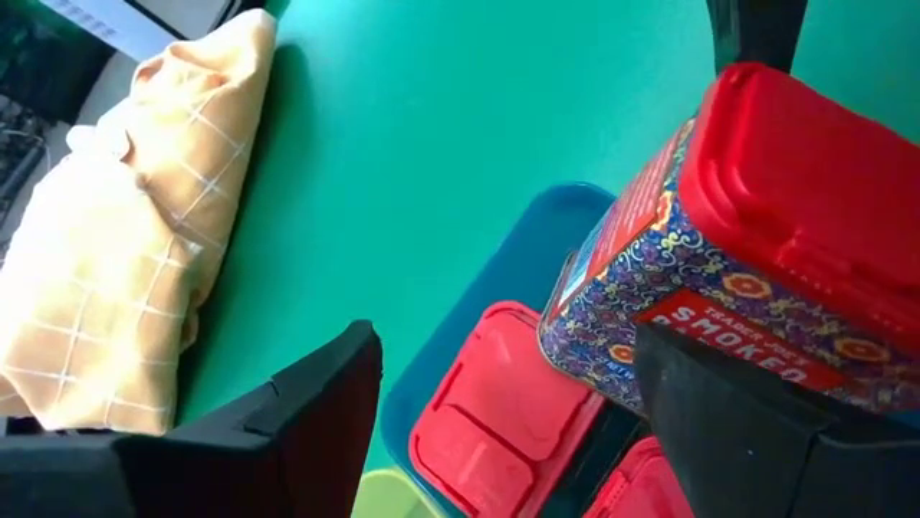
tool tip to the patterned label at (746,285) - 51 mm
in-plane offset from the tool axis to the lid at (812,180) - right by 49 mm, up by 42 mm
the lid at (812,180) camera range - 78 mm
